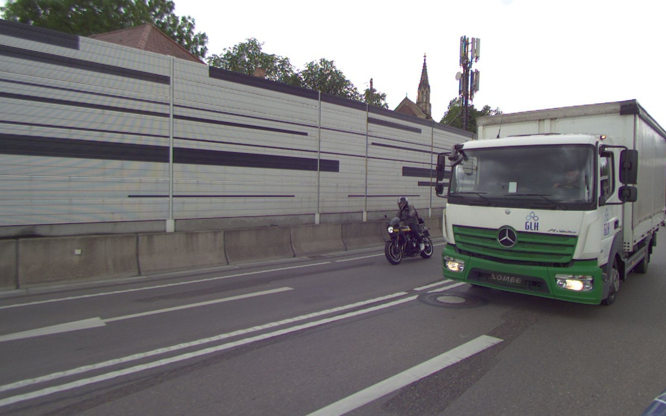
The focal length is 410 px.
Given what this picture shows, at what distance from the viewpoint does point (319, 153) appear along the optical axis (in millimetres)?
13941

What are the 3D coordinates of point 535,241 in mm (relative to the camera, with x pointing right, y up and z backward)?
(2862, -450, -5780)

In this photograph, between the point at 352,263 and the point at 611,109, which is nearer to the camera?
the point at 611,109

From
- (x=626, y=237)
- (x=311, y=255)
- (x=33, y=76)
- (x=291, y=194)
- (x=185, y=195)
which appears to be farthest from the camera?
(x=291, y=194)

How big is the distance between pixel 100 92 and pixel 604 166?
9999 millimetres

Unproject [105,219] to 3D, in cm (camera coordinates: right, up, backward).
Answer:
(-529, -26, -964)

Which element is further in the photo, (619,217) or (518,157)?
(518,157)

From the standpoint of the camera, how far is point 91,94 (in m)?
9.28

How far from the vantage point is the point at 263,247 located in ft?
35.6

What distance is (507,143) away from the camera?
20.4 ft

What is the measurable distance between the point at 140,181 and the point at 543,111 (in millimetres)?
8967

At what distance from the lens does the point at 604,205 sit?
5.41 metres

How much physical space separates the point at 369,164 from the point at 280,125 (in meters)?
4.36

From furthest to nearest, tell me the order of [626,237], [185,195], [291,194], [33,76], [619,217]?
[291,194] > [185,195] > [33,76] > [626,237] > [619,217]

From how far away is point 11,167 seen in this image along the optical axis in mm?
8471

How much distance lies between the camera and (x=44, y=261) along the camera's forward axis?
777cm

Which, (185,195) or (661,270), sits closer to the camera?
(661,270)

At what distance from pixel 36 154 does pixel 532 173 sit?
389 inches

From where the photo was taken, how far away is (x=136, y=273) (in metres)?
8.64

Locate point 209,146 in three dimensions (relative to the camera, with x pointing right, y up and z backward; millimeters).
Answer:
(-3359, 1609, -11199)

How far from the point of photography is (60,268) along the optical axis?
7889mm

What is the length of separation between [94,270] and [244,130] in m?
5.42

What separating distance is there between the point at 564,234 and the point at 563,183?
89 centimetres
